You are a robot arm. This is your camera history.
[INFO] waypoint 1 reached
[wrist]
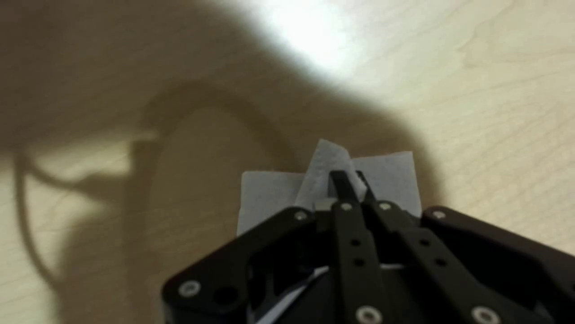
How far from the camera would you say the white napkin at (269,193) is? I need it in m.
Approximately 0.182 meters.

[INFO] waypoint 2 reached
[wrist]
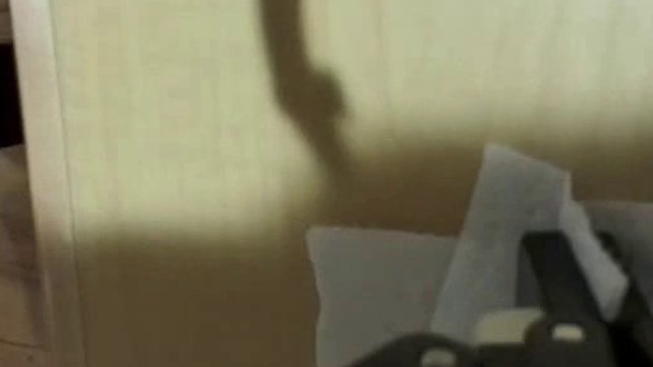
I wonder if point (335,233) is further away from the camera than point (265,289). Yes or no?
No.

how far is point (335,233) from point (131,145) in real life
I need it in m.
~0.068 meters

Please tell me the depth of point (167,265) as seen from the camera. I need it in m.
Depth: 0.235 meters.

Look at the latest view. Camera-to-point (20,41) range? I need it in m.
Roughly 0.246 meters.

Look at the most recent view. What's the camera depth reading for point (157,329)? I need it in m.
Roughly 0.241 meters.

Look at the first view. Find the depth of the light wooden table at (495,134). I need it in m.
About 0.186 meters.

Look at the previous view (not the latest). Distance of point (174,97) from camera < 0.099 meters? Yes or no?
No.

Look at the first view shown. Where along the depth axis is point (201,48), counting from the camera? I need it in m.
0.172 meters or so.

